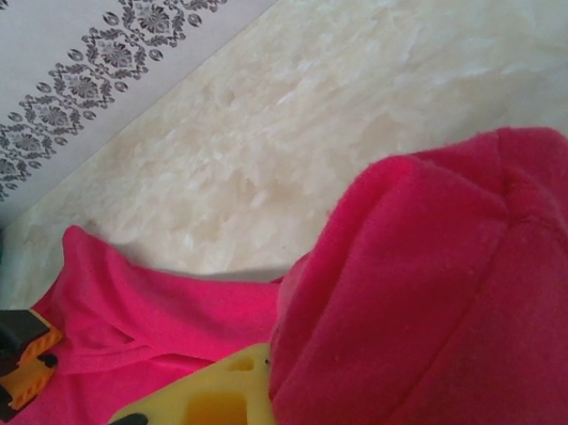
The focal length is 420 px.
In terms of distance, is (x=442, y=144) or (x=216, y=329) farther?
(x=216, y=329)

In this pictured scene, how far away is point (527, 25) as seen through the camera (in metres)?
0.254

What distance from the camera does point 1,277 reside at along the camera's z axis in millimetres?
583

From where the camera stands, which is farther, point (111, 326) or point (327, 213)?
point (111, 326)

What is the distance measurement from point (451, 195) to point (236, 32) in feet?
1.396

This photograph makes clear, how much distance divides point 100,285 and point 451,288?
14.94 inches

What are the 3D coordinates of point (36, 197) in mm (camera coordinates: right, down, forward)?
(-355, -22, 597)

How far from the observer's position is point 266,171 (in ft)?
1.121

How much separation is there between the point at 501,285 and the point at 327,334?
2.9 centimetres

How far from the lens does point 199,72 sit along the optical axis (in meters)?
0.463

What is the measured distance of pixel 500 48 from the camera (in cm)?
25.9

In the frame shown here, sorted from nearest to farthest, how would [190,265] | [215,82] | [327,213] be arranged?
[327,213] < [190,265] < [215,82]

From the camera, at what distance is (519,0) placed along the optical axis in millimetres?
263

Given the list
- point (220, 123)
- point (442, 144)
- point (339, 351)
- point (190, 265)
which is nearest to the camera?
point (339, 351)

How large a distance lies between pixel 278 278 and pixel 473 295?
234 mm

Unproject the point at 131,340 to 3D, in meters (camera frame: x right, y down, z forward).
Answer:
(-0.129, 0.108, 0.353)

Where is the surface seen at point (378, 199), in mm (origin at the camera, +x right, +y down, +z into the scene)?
(16, -2, 73)

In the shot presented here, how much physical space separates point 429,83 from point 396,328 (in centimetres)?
25.3

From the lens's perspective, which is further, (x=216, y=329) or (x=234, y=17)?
(x=234, y=17)

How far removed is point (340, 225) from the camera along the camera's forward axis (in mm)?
72

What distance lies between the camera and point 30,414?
399 millimetres

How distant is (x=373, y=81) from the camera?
310 mm
